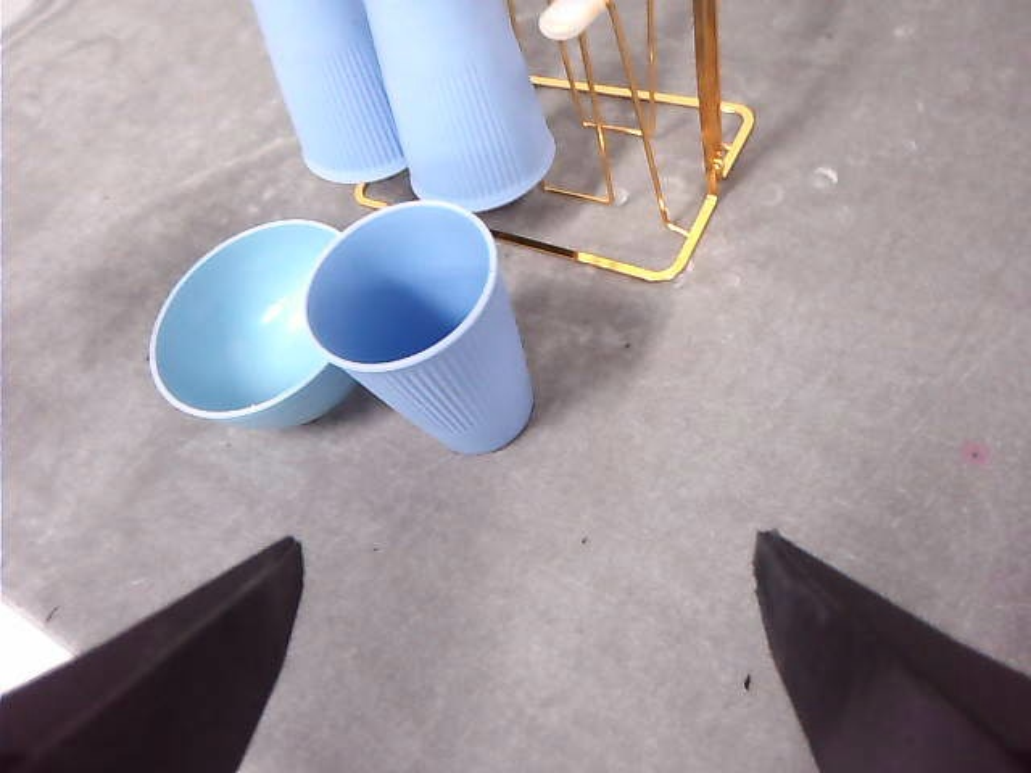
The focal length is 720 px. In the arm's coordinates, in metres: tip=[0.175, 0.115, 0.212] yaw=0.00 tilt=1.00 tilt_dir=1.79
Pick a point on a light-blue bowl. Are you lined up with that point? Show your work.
Light-blue bowl: at (234, 353)
Where the gripper would land, going straight down: (685, 734)
Error right in the image: about -0.224 m
Error up in the image: about 0.197 m
Image right, in the arm's axes = (cos(yaw), sin(yaw)) = (cos(0.00), sin(0.00)) = (1.000, 0.000)
Image up, in the arm's axes = (-sin(yaw), cos(yaw)) = (0.000, 1.000)
Move = error right * image right + error up * image up = -0.224 * (1.000, 0.000) + 0.197 * (0.000, 1.000) = (-0.224, 0.197) m
Target = tip + move = (0.175, 0.115) + (-0.224, 0.197) = (-0.049, 0.312) m
Length of the move = sqrt((-0.224)^2 + 0.197^2) = 0.298 m
Lined up (within 0.02 m)? 0.298 >= 0.02, so no
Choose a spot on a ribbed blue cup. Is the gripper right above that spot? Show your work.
Ribbed blue cup: at (409, 310)
Where the gripper would land, going straight down: (685, 734)
Error right in the image: about -0.099 m
Error up in the image: about 0.174 m
Image right, in the arm's axes = (cos(yaw), sin(yaw)) = (cos(0.00), sin(0.00)) = (1.000, 0.000)
Image up, in the arm's axes = (-sin(yaw), cos(yaw)) = (0.000, 1.000)
Move = error right * image right + error up * image up = -0.099 * (1.000, 0.000) + 0.174 * (0.000, 1.000) = (-0.099, 0.174) m
Target = tip + move = (0.175, 0.115) + (-0.099, 0.174) = (0.076, 0.289) m
Length of the move = sqrt((-0.099)^2 + 0.174^2) = 0.200 m
Lined up (within 0.02 m)? 0.200 >= 0.02, so no
